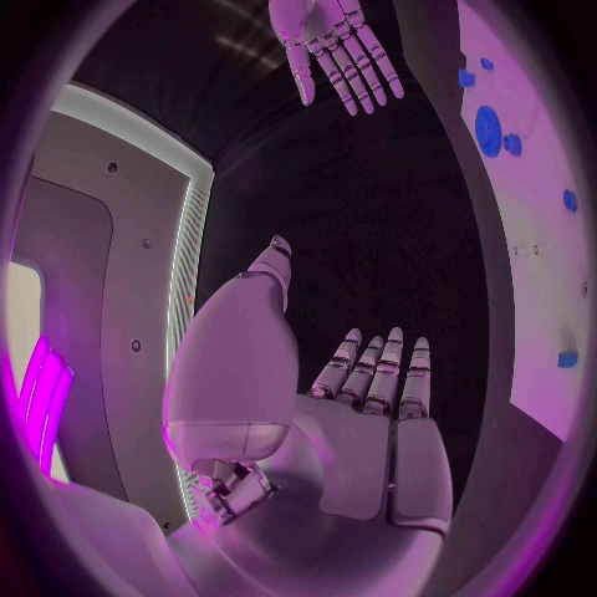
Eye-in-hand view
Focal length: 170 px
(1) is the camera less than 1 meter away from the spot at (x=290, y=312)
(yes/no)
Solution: Yes.
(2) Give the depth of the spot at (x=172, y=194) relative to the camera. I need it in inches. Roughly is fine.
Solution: 39 inches.
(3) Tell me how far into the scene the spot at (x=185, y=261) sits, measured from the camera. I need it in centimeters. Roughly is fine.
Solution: 108 centimeters.
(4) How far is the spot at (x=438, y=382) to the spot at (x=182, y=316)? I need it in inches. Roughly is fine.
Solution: 57 inches.
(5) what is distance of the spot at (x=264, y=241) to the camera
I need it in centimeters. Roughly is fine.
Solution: 80 centimeters.
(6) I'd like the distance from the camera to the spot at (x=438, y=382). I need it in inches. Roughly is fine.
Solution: 15 inches.
